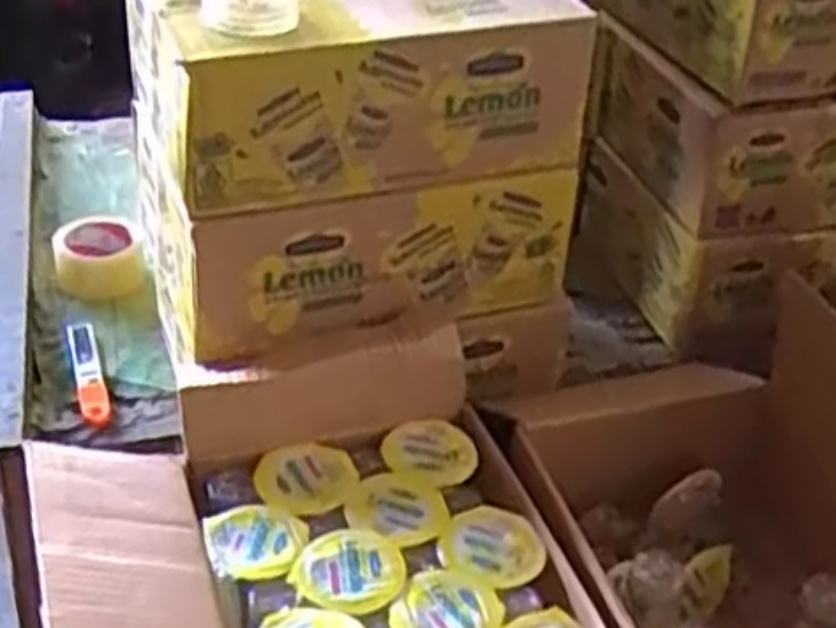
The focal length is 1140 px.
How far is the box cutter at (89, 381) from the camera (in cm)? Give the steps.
Edges: (76, 323), (100, 427)
Actual size parallel to the image plane: about 10.4 cm
Size in pixels = sqrt((100 - 76)^2 + (427 - 323)^2) = 107 px
Distance = focal length * actual size / size in pixels = 1140 * 10.4 / 107 = 110.8 cm
